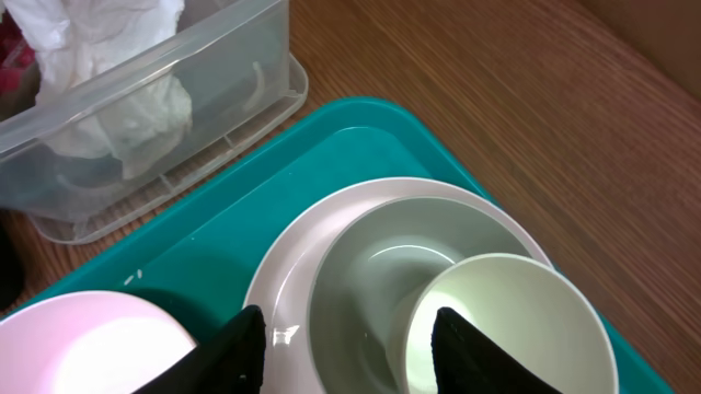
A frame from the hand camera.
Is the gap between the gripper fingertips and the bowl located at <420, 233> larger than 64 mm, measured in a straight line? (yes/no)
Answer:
Yes.
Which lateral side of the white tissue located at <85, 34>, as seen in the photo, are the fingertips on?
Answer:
Right.
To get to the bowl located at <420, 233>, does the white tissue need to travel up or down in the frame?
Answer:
Down.
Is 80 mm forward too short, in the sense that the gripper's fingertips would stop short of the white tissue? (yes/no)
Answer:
Yes.
